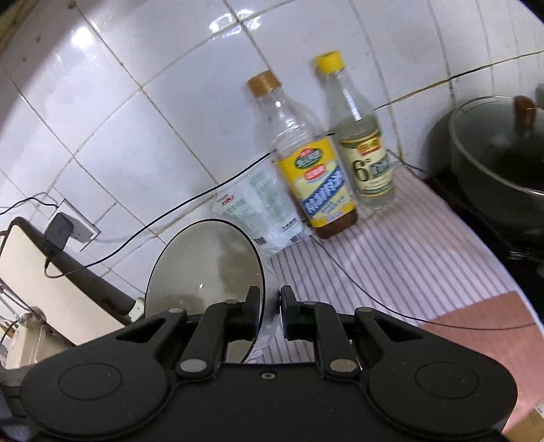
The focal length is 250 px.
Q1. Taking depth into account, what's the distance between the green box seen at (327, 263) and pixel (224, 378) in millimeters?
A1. This photo doesn't show any green box.

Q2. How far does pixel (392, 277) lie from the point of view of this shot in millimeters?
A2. 277 mm or so.

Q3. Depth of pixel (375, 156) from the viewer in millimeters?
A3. Around 302 mm.

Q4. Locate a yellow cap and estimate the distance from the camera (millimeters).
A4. (330, 63), 248 mm

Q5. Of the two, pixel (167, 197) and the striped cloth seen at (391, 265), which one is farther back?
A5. Pixel (167, 197) is more distant.

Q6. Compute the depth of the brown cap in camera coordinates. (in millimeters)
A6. Approximately 254 mm.

